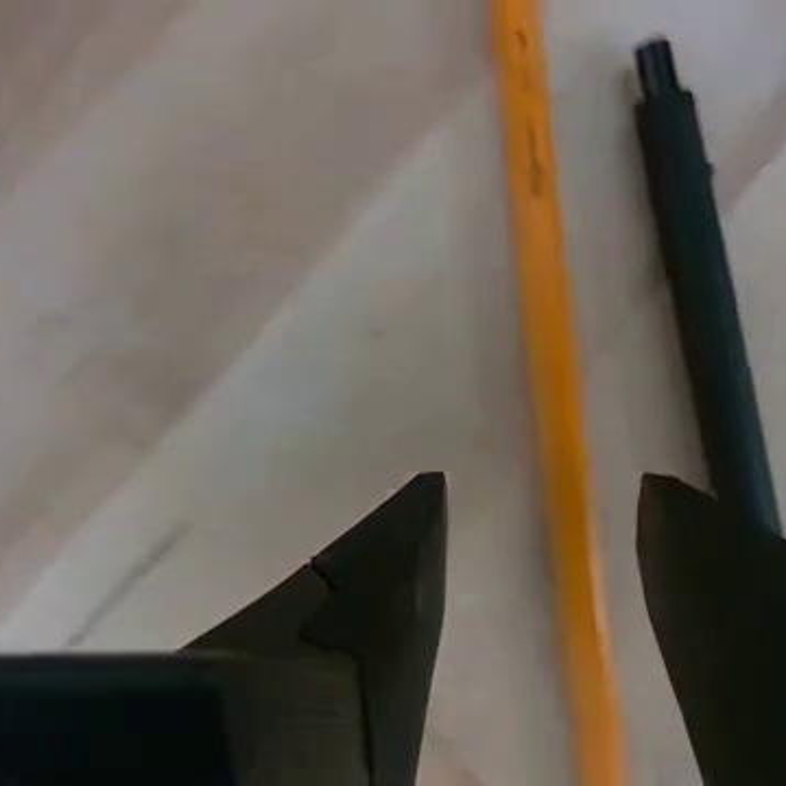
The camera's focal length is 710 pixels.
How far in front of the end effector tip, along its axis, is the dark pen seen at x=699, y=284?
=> 1.8 centimetres from the fingertips.
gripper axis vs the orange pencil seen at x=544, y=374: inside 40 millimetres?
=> yes
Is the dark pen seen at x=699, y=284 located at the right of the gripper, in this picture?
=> yes
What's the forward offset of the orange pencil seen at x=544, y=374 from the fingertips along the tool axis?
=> 1.4 centimetres in the pointing direction.
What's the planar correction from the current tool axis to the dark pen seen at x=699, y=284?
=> Move the gripper 2.4 centimetres to the right and 3.1 centimetres up.
